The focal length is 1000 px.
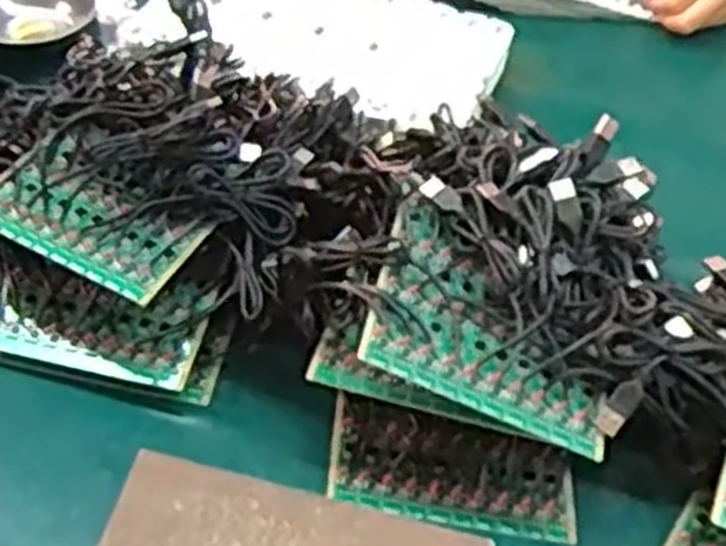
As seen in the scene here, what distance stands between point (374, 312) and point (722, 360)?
0.201 metres

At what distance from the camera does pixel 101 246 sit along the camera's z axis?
0.606 metres

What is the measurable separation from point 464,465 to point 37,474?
25.3 centimetres

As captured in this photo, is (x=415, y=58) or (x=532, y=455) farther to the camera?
(x=415, y=58)

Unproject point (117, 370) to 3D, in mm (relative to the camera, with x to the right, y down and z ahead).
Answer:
(-153, 61, 612)

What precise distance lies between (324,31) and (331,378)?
1.292 ft

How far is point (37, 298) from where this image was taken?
633 mm

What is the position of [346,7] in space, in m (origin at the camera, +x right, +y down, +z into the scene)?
(-0.015, -0.238, 0.900)

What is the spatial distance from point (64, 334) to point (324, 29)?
384 mm

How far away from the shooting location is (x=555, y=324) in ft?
1.922

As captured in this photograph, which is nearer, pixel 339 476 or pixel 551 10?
pixel 339 476

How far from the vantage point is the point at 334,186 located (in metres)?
0.654

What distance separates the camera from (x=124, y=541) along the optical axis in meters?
0.511

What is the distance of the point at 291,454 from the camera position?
0.601m

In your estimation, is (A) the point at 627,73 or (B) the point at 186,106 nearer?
(B) the point at 186,106

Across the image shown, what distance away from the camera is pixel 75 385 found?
610 mm

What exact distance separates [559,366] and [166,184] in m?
0.261

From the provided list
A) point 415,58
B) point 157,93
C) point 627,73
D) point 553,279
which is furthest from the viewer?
point 627,73

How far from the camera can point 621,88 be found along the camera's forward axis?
38.08 inches

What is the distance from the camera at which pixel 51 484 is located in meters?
0.560

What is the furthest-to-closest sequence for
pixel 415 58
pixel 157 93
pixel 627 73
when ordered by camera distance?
pixel 627 73 > pixel 415 58 > pixel 157 93

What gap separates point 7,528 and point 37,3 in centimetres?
52.7

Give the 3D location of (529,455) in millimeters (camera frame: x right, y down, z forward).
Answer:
(100, 111, 622)
